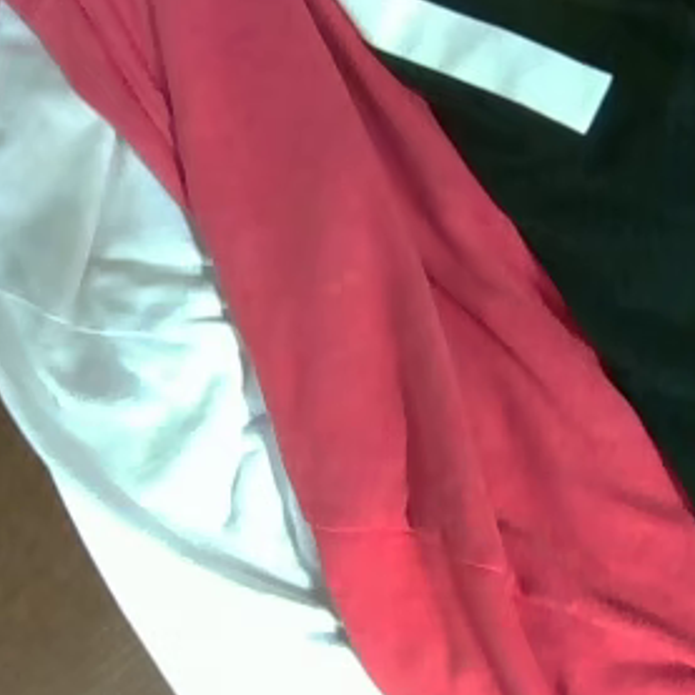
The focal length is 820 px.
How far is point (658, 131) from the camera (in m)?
0.20
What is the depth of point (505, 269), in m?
0.22
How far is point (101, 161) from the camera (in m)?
0.23
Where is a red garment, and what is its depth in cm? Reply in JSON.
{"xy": [555, 633], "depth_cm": 22.6}
